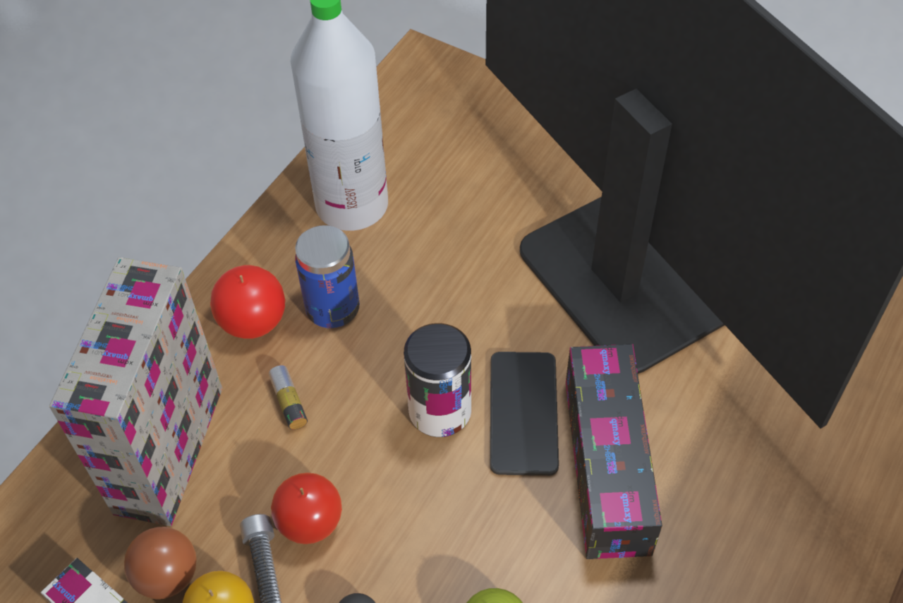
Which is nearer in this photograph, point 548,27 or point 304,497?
point 304,497

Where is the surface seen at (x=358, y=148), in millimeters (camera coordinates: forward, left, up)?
(1265, 101, 166)

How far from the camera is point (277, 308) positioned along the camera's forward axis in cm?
125.2

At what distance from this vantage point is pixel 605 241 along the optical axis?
1.258 m

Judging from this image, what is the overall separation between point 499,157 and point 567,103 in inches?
7.93

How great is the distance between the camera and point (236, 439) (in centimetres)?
121.4

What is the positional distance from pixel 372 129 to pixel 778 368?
0.493 m

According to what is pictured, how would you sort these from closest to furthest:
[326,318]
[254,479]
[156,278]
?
[156,278], [254,479], [326,318]

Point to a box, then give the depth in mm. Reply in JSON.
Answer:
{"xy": [611, 453], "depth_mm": 1118}

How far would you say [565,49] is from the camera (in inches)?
47.21

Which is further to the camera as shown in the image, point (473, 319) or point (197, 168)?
point (197, 168)

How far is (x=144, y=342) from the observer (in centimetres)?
102.4

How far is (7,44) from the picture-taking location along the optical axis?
2.465m

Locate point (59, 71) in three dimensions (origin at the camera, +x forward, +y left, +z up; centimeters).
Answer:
(241.6, 81.4, 47.7)

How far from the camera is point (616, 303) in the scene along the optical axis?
50.97 inches

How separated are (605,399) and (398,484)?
0.227 meters

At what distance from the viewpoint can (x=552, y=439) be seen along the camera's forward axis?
120.0cm

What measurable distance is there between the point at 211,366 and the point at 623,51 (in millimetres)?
520
